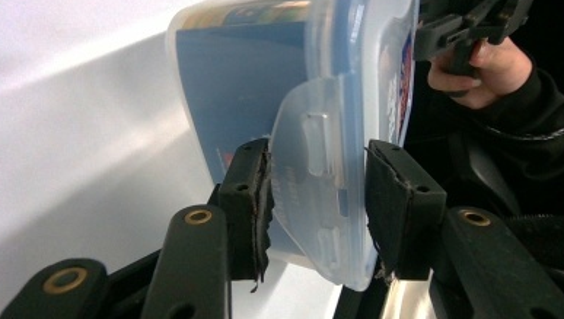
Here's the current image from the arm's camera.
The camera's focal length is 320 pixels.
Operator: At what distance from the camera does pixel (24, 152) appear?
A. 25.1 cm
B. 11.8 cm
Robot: B.
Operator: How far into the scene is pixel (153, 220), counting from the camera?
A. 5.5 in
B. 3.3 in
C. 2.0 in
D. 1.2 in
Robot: A.
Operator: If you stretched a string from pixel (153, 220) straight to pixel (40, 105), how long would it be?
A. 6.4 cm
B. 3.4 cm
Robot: A.
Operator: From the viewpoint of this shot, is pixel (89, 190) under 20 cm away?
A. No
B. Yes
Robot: B.
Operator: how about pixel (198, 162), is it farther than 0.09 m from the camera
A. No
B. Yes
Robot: B.
